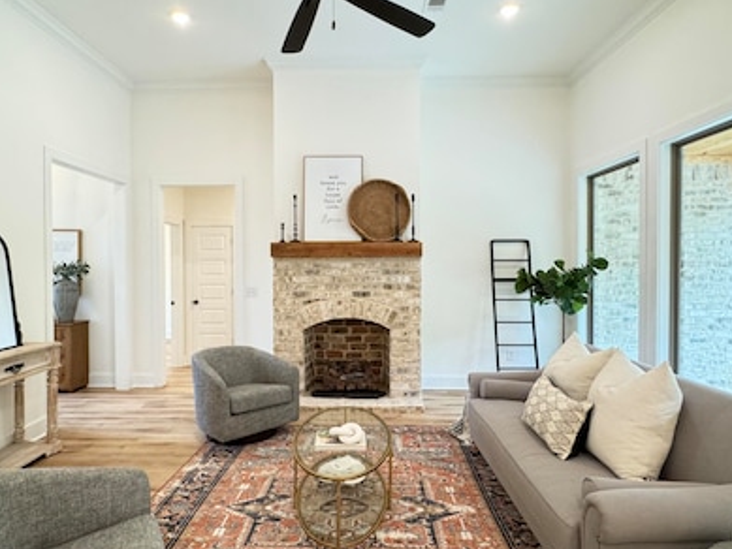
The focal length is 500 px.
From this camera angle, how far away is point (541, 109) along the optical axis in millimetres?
5385

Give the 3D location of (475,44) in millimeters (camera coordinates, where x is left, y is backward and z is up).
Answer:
(-953, -4454, 2041)

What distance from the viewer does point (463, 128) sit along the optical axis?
538 cm

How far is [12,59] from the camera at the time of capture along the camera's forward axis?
3.52 m

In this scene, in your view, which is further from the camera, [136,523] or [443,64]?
[443,64]

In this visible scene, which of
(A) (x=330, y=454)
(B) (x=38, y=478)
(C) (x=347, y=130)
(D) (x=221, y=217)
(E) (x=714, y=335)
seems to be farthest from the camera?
(D) (x=221, y=217)

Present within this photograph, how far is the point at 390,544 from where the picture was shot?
2.41 m

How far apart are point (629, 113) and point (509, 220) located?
1.56 metres

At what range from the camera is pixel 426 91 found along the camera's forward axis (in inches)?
211

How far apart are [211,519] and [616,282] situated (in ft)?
13.1

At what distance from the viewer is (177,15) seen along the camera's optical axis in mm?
3794

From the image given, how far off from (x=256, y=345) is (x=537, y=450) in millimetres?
3482

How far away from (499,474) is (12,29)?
14.5 feet

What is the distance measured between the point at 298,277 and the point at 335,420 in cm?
192

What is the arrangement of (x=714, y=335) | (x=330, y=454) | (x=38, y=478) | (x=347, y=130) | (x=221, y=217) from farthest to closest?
(x=221, y=217) → (x=347, y=130) → (x=714, y=335) → (x=330, y=454) → (x=38, y=478)

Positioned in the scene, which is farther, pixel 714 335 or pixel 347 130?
pixel 347 130

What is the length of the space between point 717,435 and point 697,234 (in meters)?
2.09

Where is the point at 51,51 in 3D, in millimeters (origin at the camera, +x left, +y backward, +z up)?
(2571, -3950, 1820)

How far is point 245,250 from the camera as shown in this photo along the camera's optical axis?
5.40 metres

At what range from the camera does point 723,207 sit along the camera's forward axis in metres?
3.48

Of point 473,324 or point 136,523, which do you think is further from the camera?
point 473,324

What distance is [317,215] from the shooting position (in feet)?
16.1

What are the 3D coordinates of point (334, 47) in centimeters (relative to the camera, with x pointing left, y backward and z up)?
(30, -447, 204)
